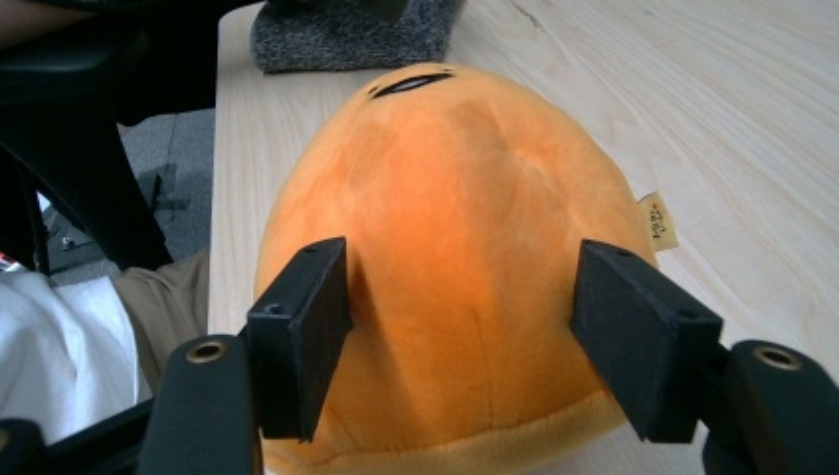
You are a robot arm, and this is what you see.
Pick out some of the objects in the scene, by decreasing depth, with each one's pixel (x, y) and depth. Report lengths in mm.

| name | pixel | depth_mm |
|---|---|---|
| black office chair | [60, 137] | 354 |
| dark gray cloth | [327, 34] | 320 |

